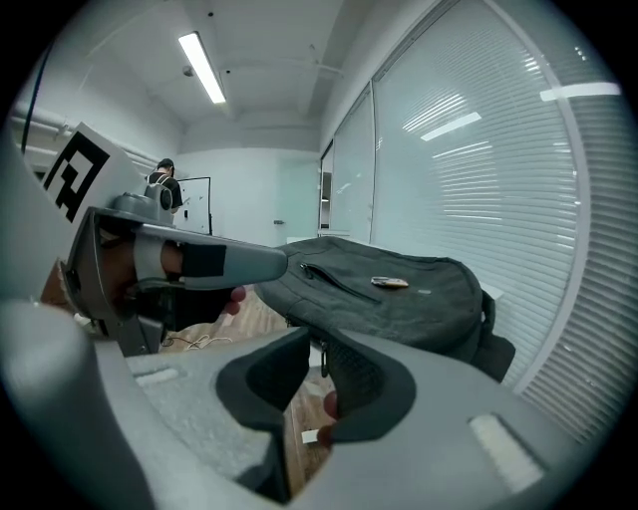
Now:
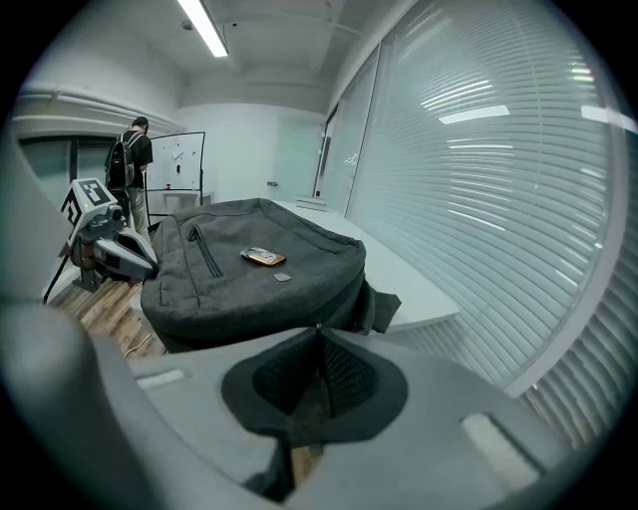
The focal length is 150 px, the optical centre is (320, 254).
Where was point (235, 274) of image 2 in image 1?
[389, 300]
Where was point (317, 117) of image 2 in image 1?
[311, 154]
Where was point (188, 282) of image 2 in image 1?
[367, 314]
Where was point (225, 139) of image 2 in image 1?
[228, 184]
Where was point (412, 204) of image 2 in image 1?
[440, 223]
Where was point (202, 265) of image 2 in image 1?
[353, 298]
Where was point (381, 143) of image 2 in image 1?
[395, 175]
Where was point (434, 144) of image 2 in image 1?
[449, 173]
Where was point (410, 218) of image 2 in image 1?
[442, 235]
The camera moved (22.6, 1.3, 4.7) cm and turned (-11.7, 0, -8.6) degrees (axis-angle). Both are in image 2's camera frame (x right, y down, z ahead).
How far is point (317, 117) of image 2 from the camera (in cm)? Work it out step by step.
In image 1: (311, 154)
Lens distortion: too large to triangulate
Depth ≈ 224.1 cm
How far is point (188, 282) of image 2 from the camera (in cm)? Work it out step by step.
In image 1: (367, 314)
Lens distortion: too large to triangulate
Depth ≈ 15.8 cm
